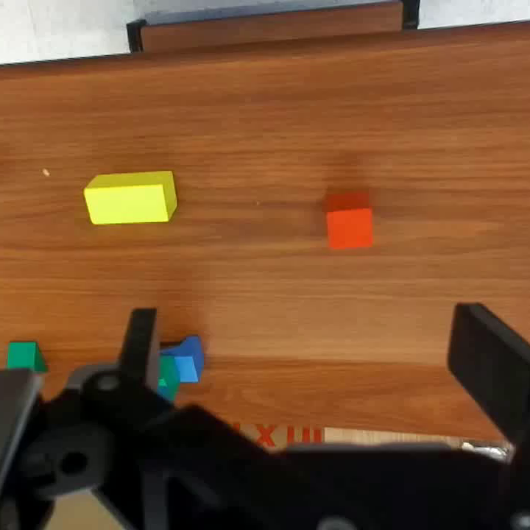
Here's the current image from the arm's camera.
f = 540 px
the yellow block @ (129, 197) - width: 1.4 in
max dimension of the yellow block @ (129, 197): 2.6 in
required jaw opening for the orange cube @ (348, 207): 1.2 in
